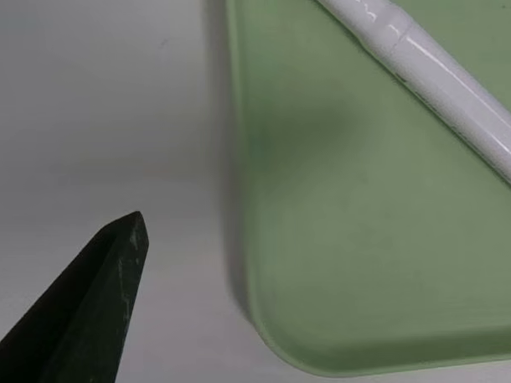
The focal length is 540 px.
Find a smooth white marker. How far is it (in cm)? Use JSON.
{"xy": [380, 23], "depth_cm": 16.5}
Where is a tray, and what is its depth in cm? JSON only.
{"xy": [402, 281], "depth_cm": 20.2}
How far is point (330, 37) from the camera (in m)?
0.177
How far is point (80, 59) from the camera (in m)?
0.172
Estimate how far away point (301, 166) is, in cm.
18.6
